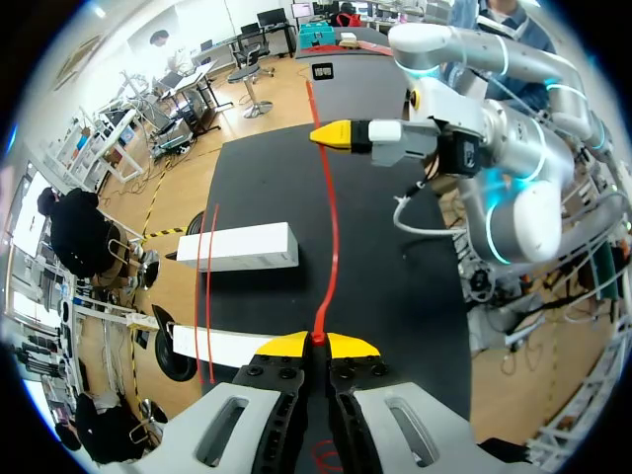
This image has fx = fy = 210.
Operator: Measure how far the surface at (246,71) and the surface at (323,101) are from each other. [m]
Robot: 0.969 m
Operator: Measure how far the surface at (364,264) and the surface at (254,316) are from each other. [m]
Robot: 0.287 m
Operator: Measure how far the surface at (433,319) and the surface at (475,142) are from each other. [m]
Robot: 0.392 m
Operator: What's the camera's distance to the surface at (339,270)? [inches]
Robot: 18.8 in
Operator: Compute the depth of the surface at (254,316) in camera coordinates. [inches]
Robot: 17.8 in
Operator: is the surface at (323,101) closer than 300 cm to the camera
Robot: yep
